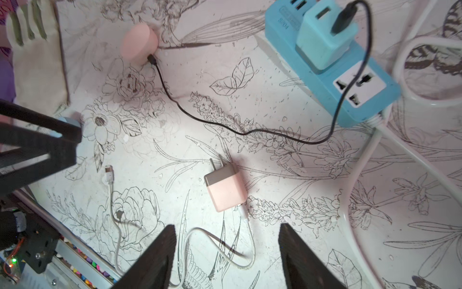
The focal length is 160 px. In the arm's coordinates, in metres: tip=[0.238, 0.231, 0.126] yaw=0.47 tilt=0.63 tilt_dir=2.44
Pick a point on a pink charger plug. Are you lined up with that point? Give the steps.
Pink charger plug: at (223, 181)
Going straight down, the gripper lands at: (252, 195)
Error right in the picture ≈ -0.031 m
Error up in the picture ≈ 0.018 m
Picture right, in the arm's axes = (cos(yaw), sin(yaw)) = (cos(0.47), sin(0.47)) = (0.892, 0.453)
Picture up, in the arm's axes = (-sin(yaw), cos(yaw)) = (-0.453, 0.892)
Move = error right * picture right + error up * picture up = -0.031 * (0.892, 0.453) + 0.018 * (-0.453, 0.892) = (-0.036, 0.002) m
Goal = tip + move = (0.238, 0.231) + (-0.036, 0.002) = (0.202, 0.233) m
Length of the move = sqrt((-0.036)^2 + 0.002^2) = 0.036 m
Lined up (within 0.02 m)? 0.036 >= 0.02, so no
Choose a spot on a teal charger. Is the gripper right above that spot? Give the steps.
Teal charger: at (320, 47)
Going straight down, the gripper lands at: (252, 195)
Error right in the picture ≈ 0.067 m
Error up in the picture ≈ 0.131 m
Picture right, in the arm's axes = (cos(yaw), sin(yaw)) = (cos(0.47), sin(0.47)) = (0.892, 0.453)
Picture up, in the arm's axes = (-sin(yaw), cos(yaw)) = (-0.453, 0.892)
Move = error right * picture right + error up * picture up = 0.067 * (0.892, 0.453) + 0.131 * (-0.453, 0.892) = (0.000, 0.147) m
Goal = tip + move = (0.238, 0.231) + (0.000, 0.147) = (0.238, 0.378) m
Length of the move = sqrt(0.000^2 + 0.147^2) = 0.147 m
Lined up (within 0.02 m)? 0.147 >= 0.02, so no
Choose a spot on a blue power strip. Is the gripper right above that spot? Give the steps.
Blue power strip: at (284, 13)
Going straight down, the gripper lands at: (252, 195)
Error right in the picture ≈ 0.041 m
Error up in the picture ≈ 0.197 m
Picture right, in the arm's axes = (cos(yaw), sin(yaw)) = (cos(0.47), sin(0.47)) = (0.892, 0.453)
Picture up, in the arm's axes = (-sin(yaw), cos(yaw)) = (-0.453, 0.892)
Move = error right * picture right + error up * picture up = 0.041 * (0.892, 0.453) + 0.197 * (-0.453, 0.892) = (-0.053, 0.194) m
Goal = tip + move = (0.238, 0.231) + (-0.053, 0.194) = (0.185, 0.425) m
Length of the move = sqrt((-0.053)^2 + 0.194^2) = 0.201 m
Lined up (within 0.02 m)? 0.201 >= 0.02, so no
